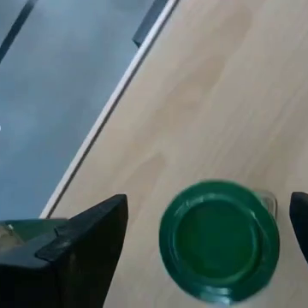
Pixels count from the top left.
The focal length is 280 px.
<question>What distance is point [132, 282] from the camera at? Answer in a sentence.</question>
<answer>Relative to the camera, point [132, 282] sits at a depth of 8.5 inches.</answer>
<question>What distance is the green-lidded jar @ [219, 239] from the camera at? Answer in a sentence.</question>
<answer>Relative to the camera, the green-lidded jar @ [219, 239] sits at a depth of 3.7 inches.</answer>
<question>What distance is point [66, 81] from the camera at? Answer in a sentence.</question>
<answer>Relative to the camera, point [66, 81] sits at a depth of 56.5 inches.</answer>
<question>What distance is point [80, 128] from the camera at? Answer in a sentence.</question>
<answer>Relative to the camera, point [80, 128] sits at a depth of 52.6 inches.</answer>
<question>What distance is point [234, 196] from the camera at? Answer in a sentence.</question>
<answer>Relative to the camera, point [234, 196] sits at a depth of 3.8 inches.</answer>
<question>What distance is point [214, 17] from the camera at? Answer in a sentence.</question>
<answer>Relative to the camera, point [214, 17] sits at a depth of 9.2 inches.</answer>
